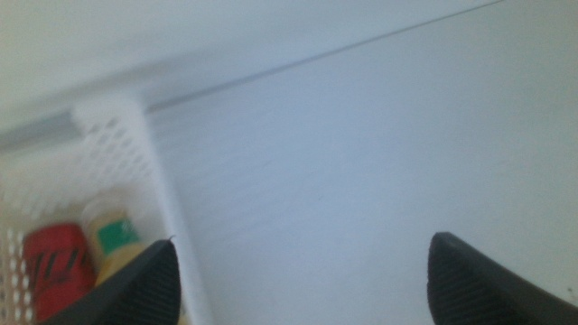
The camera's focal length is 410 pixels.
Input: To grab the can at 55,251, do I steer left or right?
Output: Left for the can at 55,251.
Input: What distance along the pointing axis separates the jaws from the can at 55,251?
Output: 23.0 cm along the approach axis.
